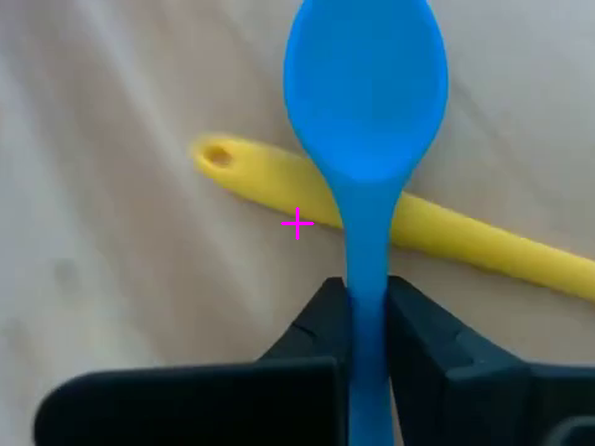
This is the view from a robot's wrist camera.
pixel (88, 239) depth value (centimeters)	13.8
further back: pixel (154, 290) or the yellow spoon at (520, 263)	pixel (154, 290)
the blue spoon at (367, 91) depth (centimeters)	9.6
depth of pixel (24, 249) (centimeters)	14.3
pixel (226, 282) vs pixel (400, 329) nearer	pixel (400, 329)
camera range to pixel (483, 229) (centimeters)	10.3
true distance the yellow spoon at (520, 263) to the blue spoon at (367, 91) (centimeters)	5.9
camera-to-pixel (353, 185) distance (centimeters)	9.5
